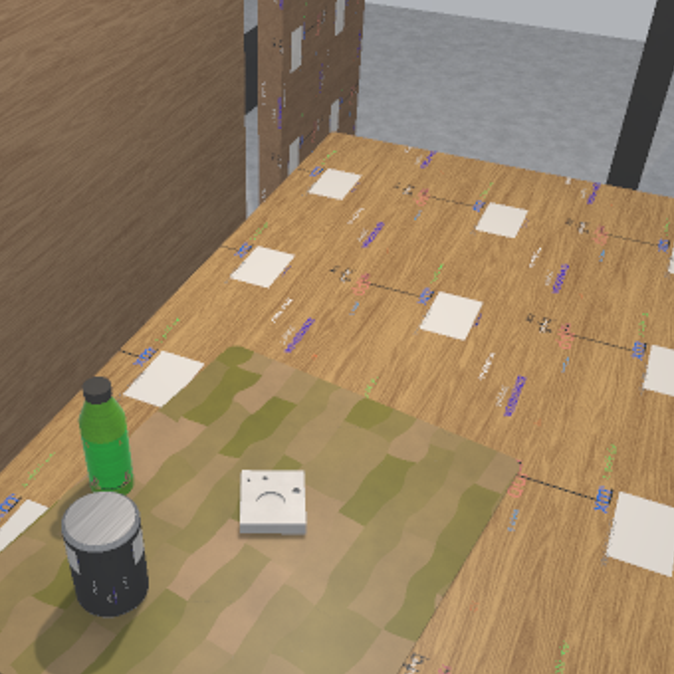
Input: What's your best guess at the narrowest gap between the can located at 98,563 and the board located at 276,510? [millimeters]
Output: 111 millimeters
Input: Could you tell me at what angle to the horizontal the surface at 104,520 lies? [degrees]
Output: 0°
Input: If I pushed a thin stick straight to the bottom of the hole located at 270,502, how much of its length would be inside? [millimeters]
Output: 4 millimeters
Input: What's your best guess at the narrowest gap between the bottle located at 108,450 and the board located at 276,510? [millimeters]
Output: 124 millimeters
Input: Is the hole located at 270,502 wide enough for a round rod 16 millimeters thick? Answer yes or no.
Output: yes
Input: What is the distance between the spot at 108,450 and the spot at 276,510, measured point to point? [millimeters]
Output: 194 millimeters
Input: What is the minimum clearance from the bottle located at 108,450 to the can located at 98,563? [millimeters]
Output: 86 millimeters
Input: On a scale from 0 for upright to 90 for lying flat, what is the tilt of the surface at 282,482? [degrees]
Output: 89°
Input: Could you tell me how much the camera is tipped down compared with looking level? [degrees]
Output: 37°
